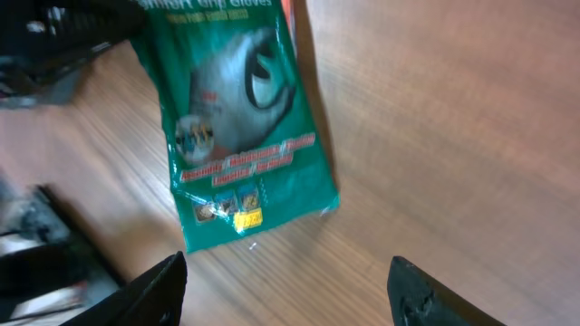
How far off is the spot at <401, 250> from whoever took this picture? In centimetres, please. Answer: 25.4 centimetres
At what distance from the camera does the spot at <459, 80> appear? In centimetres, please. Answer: 23.8 centimetres
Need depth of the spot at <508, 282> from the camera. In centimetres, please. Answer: 22.4 centimetres
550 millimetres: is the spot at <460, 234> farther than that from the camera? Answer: No
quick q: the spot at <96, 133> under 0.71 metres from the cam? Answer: Yes
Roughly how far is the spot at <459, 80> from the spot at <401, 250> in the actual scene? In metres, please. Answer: 0.150 metres
